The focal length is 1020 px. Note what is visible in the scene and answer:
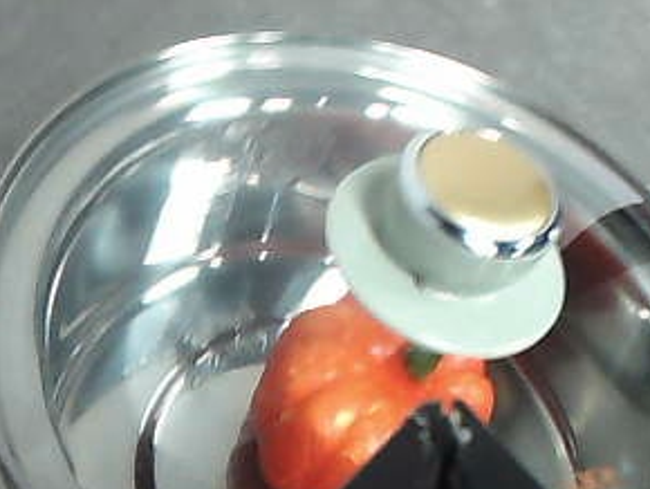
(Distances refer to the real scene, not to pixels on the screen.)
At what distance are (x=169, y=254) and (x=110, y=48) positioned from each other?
22.4cm

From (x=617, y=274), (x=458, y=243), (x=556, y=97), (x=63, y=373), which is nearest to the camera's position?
(x=458, y=243)

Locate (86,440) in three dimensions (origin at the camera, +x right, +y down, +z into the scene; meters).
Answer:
(-0.075, 0.062, 0.337)

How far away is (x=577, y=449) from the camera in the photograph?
0.379 metres

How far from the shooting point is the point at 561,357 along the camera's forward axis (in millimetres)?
389

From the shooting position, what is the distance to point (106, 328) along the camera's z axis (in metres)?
0.339

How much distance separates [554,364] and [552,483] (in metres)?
0.045

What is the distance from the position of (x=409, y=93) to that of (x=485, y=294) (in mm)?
137

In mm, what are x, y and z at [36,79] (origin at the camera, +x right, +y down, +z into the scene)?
(-140, -81, 520)

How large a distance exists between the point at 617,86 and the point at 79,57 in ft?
1.118

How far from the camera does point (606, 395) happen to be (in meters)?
0.371

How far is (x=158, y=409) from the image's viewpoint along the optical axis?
0.379 meters

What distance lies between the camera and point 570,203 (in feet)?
1.233

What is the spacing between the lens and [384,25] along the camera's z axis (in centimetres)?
62.9

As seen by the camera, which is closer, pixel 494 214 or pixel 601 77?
pixel 494 214

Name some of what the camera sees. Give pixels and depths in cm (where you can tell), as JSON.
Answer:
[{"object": "orange-red pumpkin", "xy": [348, 398], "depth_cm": 31.7}, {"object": "lid", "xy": [361, 321]}]

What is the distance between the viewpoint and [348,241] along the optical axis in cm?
26.7

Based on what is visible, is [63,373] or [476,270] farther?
[63,373]
